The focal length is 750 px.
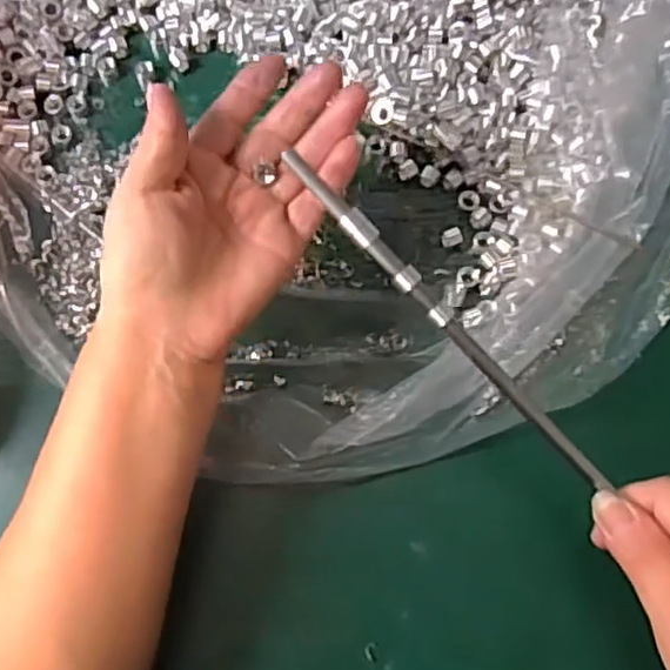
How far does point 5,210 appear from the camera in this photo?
425 millimetres

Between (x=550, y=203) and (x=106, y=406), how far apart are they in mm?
269

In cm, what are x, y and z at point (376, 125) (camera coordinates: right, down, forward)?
(2.5, -12.6, 44.8)

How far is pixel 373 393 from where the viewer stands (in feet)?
1.36

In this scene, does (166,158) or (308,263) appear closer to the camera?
(166,158)

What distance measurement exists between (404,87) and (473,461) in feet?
0.72

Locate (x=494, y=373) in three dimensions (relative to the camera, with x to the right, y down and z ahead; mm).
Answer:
(72, 17, 348)

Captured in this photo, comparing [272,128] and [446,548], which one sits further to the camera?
[446,548]

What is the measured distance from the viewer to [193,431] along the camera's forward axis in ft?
1.12

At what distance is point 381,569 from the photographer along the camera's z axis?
0.41 m

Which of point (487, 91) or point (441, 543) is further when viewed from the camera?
point (487, 91)

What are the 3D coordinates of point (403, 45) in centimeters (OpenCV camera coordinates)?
(4.1, -17.6, 45.1)

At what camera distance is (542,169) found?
17.21 inches

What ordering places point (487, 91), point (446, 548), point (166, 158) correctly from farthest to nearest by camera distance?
point (487, 91) > point (446, 548) > point (166, 158)

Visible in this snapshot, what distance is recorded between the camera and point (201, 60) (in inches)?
18.27

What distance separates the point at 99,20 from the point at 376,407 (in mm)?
293

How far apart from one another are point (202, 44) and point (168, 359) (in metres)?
0.23

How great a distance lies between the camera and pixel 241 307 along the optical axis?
13.44 inches

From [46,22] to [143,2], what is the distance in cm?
6.1

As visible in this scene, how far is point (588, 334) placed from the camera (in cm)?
42.8

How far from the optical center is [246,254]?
35.2 centimetres

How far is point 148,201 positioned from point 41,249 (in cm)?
13.3

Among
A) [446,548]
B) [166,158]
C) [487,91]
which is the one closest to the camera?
[166,158]
